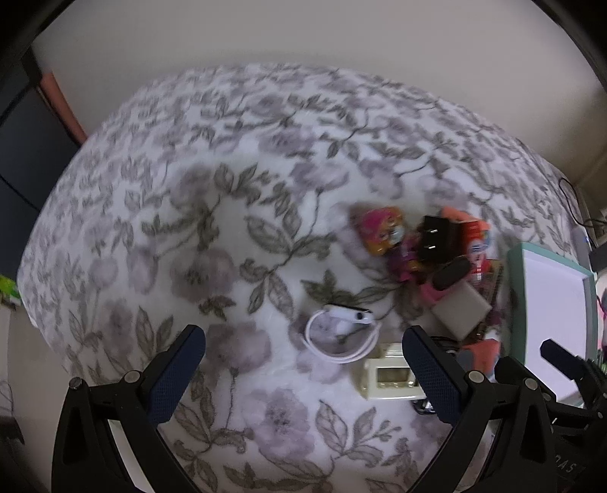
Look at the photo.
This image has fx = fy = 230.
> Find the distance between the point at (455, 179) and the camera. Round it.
24 centimeters
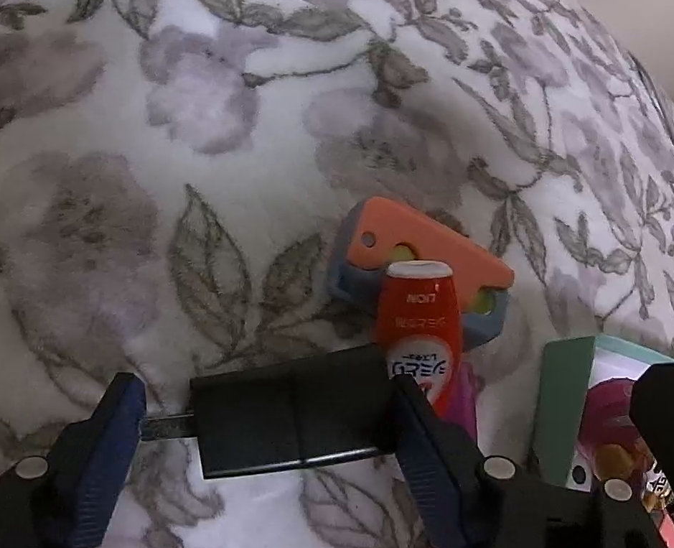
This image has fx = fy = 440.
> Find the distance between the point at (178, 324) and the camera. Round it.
13 centimeters
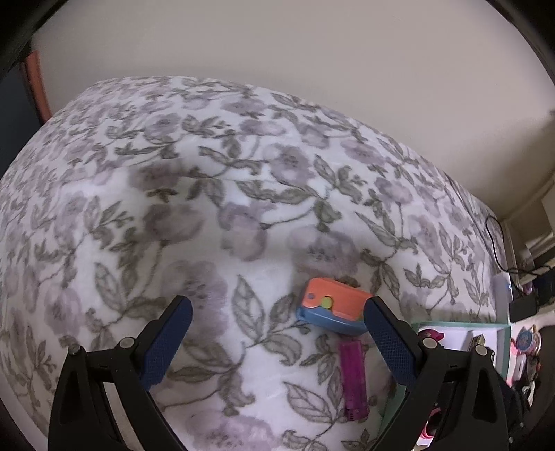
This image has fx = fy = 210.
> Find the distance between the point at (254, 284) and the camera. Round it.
18 centimeters
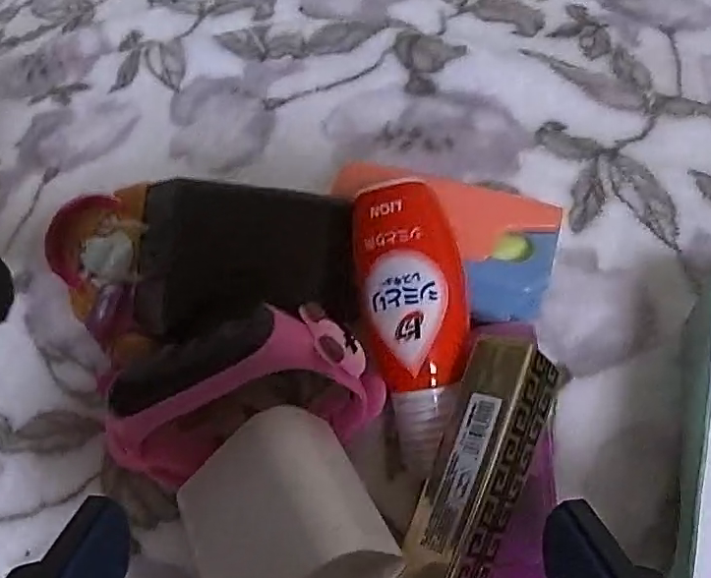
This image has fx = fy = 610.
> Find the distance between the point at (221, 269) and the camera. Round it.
14 centimeters
